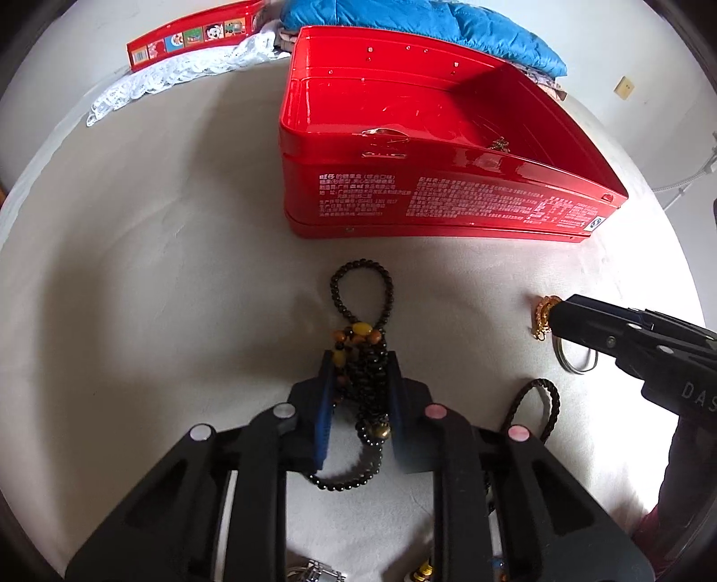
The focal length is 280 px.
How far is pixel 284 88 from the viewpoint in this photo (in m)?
0.214

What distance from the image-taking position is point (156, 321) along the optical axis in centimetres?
11.6

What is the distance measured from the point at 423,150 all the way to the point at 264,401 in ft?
0.413

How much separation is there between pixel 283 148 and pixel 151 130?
0.222 m

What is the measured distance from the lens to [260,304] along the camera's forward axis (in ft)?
0.420

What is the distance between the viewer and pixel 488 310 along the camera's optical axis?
5.63 inches

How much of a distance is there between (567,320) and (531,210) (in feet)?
0.230

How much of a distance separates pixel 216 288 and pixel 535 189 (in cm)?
17.7

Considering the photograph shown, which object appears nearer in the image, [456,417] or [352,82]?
[456,417]

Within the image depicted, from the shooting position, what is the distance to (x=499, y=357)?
133 mm

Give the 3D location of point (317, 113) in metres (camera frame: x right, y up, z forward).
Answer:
(-0.037, 0.156, 0.198)

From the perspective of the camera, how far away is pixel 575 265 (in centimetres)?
17.0

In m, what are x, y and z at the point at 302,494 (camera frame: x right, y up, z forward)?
(-0.026, -0.088, 0.097)

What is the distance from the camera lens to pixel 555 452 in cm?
11.3

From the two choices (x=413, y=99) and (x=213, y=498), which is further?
(x=413, y=99)

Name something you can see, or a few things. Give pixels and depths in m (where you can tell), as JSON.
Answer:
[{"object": "pale worktop", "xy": [157, 278], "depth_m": 0.125}, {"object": "dark beaded necklace", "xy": [363, 340]}]

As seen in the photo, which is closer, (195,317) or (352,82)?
(195,317)

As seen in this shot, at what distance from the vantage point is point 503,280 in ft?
0.499
